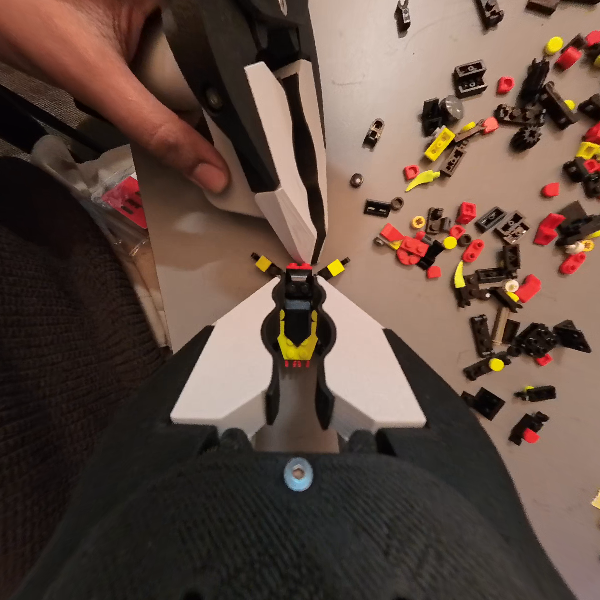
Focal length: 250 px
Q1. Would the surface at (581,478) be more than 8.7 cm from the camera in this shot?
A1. Yes

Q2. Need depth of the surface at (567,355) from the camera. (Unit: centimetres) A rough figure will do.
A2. The depth is 17 cm.

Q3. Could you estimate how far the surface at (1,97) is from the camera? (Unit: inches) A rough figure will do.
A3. It's 9 in away.

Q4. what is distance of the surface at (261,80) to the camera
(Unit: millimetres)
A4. About 91 mm from the camera.

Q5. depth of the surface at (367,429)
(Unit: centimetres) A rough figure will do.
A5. 6 cm or so.

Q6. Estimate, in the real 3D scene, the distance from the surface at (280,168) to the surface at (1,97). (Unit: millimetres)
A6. Roughly 336 mm in a straight line.

